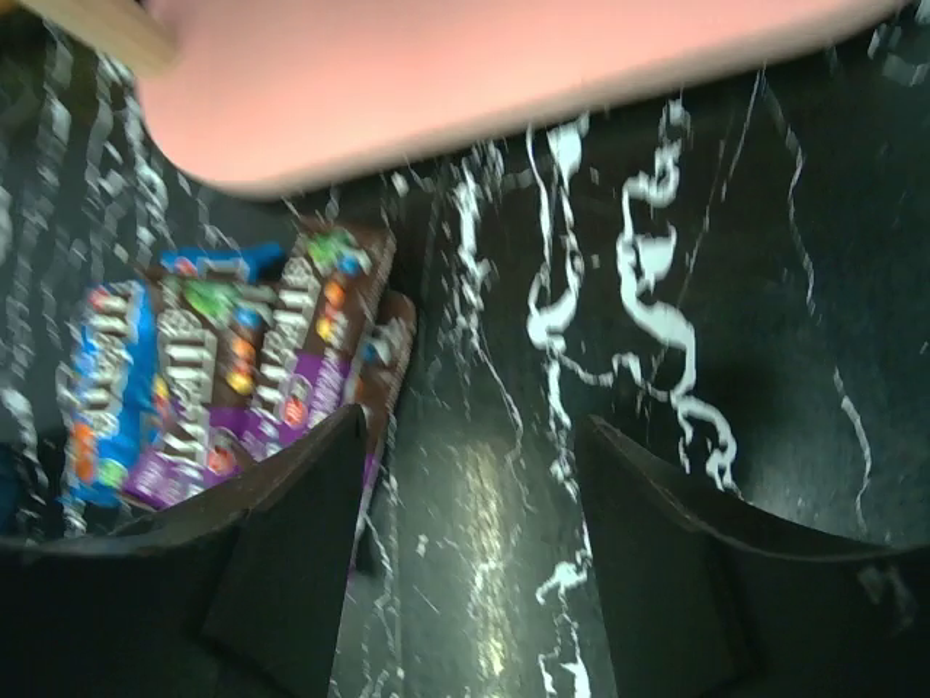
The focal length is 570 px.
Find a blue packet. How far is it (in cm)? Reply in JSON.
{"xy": [111, 415], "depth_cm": 28.5}
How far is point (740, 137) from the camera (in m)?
0.217
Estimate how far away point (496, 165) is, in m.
0.253
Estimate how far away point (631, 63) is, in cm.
20.9
